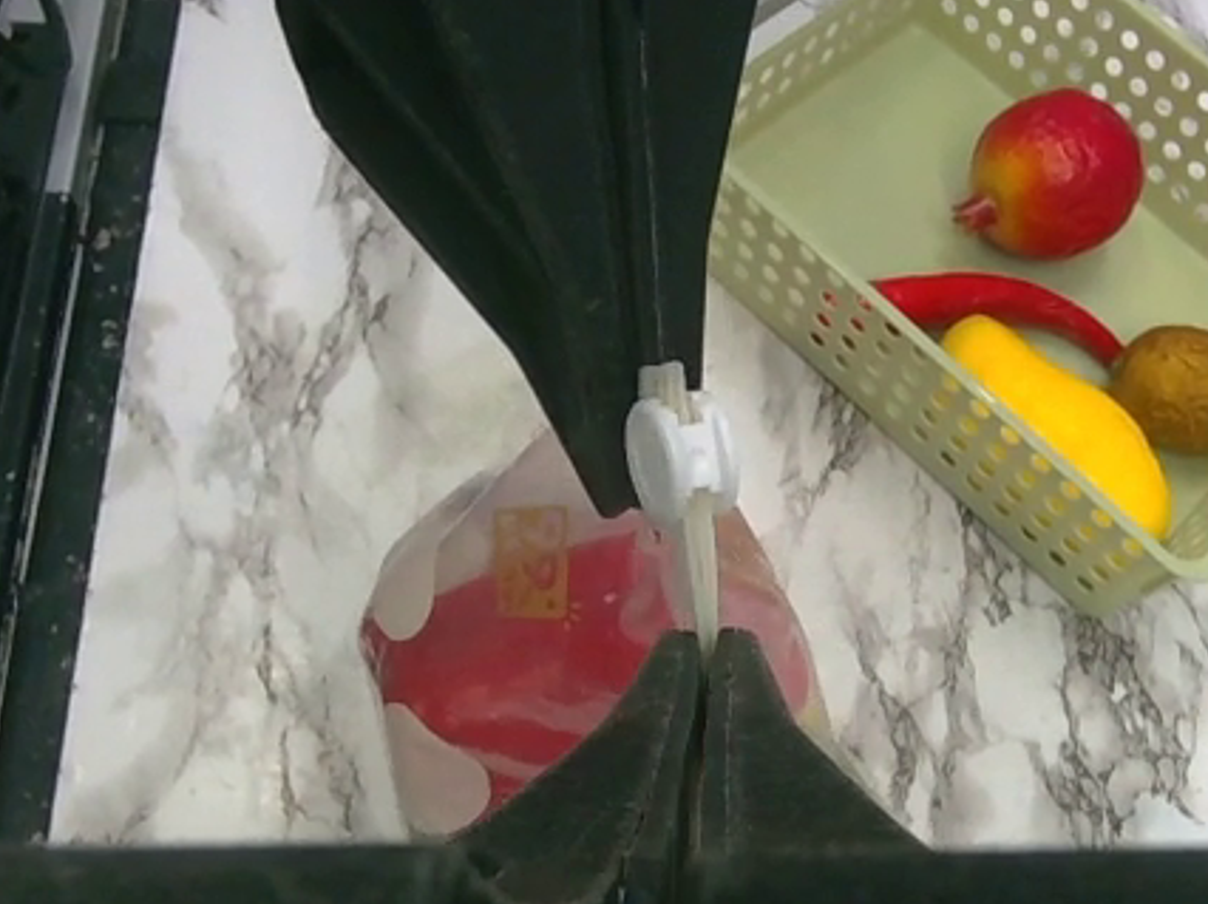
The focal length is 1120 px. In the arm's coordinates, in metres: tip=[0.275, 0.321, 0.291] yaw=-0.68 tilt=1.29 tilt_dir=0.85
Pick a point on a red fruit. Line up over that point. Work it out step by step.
Red fruit: at (1056, 162)
Going straight down, the gripper lands at: (626, 877)
Offset right in the picture ≈ 0.165 m
Offset up in the picture ≈ 0.281 m
Picture right, in the arm's axes = (cos(yaw), sin(yaw)) = (cos(-0.68), sin(-0.68)) = (0.778, -0.629)
Picture up, in the arm's axes = (-sin(yaw), cos(yaw)) = (0.629, 0.778)
Move = offset right × picture right + offset up × picture up = 0.165 × (0.778, -0.629) + 0.281 × (0.629, 0.778) = (0.305, 0.115) m
Target = tip + move = (0.275, 0.321) + (0.305, 0.115) = (0.580, 0.436) m
Distance to move = √(0.305² + 0.115²) = 0.326 m
Lined up to begin with (within 0.02 m)? 0.326 ≥ 0.02, so no
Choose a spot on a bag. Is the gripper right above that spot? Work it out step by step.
Bag: at (520, 605)
Going straight down, the gripper lands at: (626, 877)
Offset right in the picture ≈ -0.030 m
Offset up in the picture ≈ 0.028 m
Picture right, in the arm's axes = (cos(yaw), sin(yaw)) = (cos(-0.68), sin(-0.68)) = (0.778, -0.629)
Picture up, in the arm's axes = (-sin(yaw), cos(yaw)) = (0.629, 0.778)
Move = offset right × picture right + offset up × picture up = -0.030 × (0.778, -0.629) + 0.028 × (0.629, 0.778) = (-0.006, 0.041) m
Target = tip + move = (0.275, 0.321) + (-0.006, 0.041) = (0.269, 0.362) m
Distance to move = √((-0.006)² + 0.041²) = 0.041 m
Lined up (within 0.02 m)? 0.041 ≥ 0.02, so no
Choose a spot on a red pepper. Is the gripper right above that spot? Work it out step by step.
Red pepper: at (937, 298)
Going straight down, the gripper lands at: (626, 877)
Offset right in the picture ≈ 0.121 m
Offset up in the picture ≈ 0.234 m
Picture right, in the arm's axes = (cos(yaw), sin(yaw)) = (cos(-0.68), sin(-0.68)) = (0.778, -0.629)
Picture up, in the arm's axes = (-sin(yaw), cos(yaw)) = (0.629, 0.778)
Move = offset right × picture right + offset up × picture up = 0.121 × (0.778, -0.629) + 0.234 × (0.629, 0.778) = (0.241, 0.106) m
Target = tip + move = (0.275, 0.321) + (0.241, 0.106) = (0.516, 0.427) m
Distance to move = √(0.241² + 0.106²) = 0.263 m
Lined up (within 0.02 m)? 0.263 ≥ 0.02, so no
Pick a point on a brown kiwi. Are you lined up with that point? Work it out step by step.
Brown kiwi: at (1189, 383)
Going straight down, the gripper lands at: (626, 877)
Offset right in the picture ≈ 0.222 m
Offset up in the picture ≈ 0.192 m
Picture right, in the arm's axes = (cos(yaw), sin(yaw)) = (cos(-0.68), sin(-0.68)) = (0.778, -0.629)
Picture up, in the arm's axes = (-sin(yaw), cos(yaw)) = (0.629, 0.778)
Move = offset right × picture right + offset up × picture up = 0.222 × (0.778, -0.629) + 0.192 × (0.629, 0.778) = (0.293, 0.010) m
Target = tip + move = (0.275, 0.321) + (0.293, 0.010) = (0.568, 0.331) m
Distance to move = √(0.293² + 0.010²) = 0.293 m
Lined up (within 0.02 m)? 0.293 ≥ 0.02, so no
